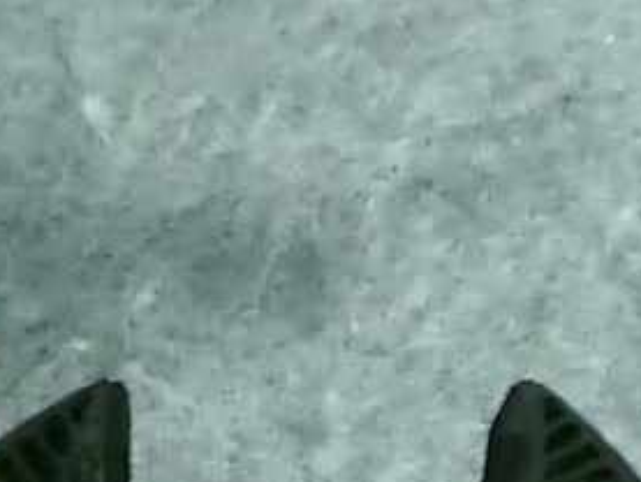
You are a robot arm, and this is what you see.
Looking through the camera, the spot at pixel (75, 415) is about 11.2 cm away.
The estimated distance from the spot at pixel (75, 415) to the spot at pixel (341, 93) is 6.4 cm.
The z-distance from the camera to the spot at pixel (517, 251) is 15.6 cm.
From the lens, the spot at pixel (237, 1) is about 15.0 cm away.
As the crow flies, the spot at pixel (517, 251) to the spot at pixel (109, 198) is 6.0 cm.
